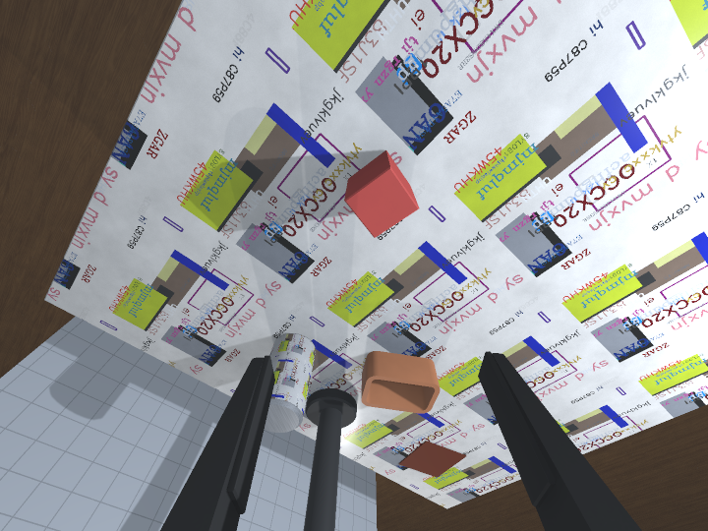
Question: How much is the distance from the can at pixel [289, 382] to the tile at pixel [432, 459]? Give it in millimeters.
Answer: Approx. 422mm.

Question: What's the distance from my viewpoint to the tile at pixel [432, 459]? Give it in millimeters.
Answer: Approx. 647mm.

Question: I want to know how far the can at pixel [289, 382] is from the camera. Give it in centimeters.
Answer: Approx. 40.5cm.

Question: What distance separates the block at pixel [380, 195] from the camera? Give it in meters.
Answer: Approx. 0.290m.

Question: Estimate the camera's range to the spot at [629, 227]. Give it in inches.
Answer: Approx. 14.8in.

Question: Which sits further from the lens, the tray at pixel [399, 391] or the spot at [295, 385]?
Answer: The tray at pixel [399, 391].

